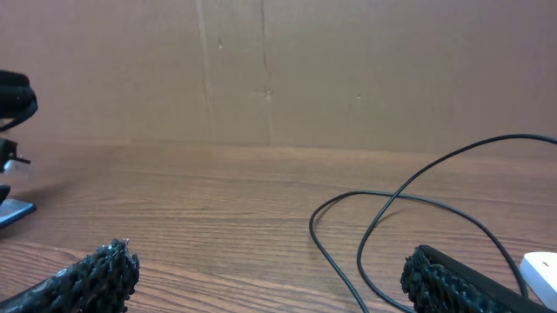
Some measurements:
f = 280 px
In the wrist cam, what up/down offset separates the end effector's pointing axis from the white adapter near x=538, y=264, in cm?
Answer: 14.6 centimetres down relative to the gripper axis.
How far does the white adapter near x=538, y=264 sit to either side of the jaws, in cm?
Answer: Should be 26.2 centimetres to the right.
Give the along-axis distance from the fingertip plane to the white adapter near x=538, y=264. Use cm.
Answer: Approx. 14.1 centimetres.
